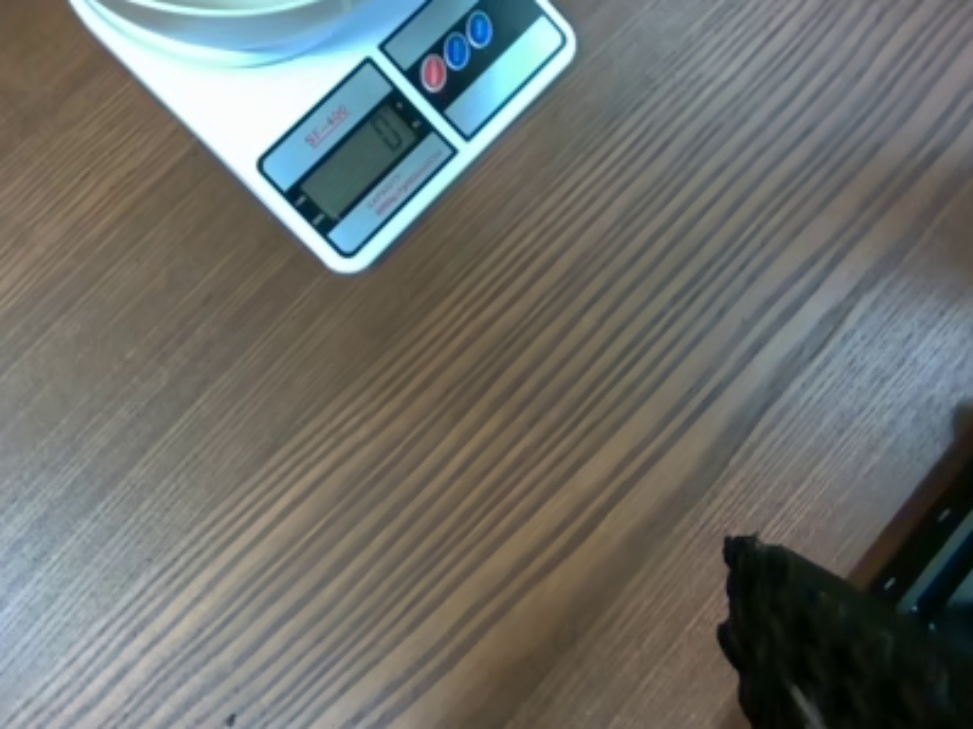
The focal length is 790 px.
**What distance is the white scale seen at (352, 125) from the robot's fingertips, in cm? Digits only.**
25.6

